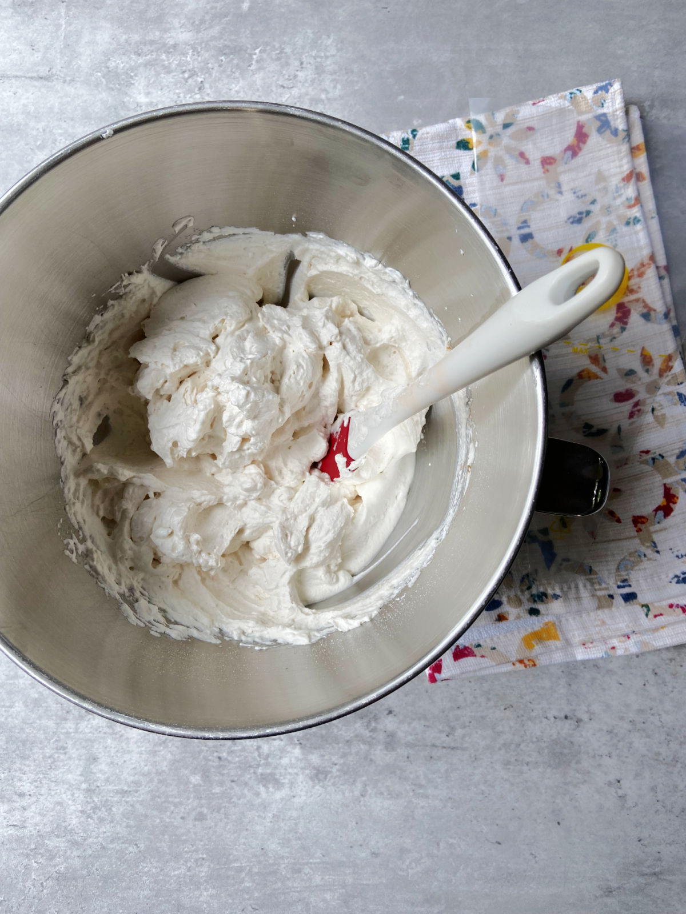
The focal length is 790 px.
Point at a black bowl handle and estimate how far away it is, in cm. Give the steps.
Position in the image: (573, 480)
Edges: (571, 516), (573, 443)
Span in pixels = √((573 − 571)² + (516 − 443)²) = 73 px
Real span ≈ 3.1 cm
Depth = focal length × real span / span in pixels = 790 × 3.1 / 73 = 33.5 cm
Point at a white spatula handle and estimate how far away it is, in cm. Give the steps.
Position in the image: (502, 338)
Edges: (349, 445), (623, 259)
Span in pixels = √((623 − 349)² + (445 − 259)²) = 331 px
Real span ≈ 10.9 cm
Depth = focal length × real span / span in pixels = 790 × 10.9 / 331 = 26.0 cm
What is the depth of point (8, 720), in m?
0.414
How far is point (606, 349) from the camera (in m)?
0.415
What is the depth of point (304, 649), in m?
0.353
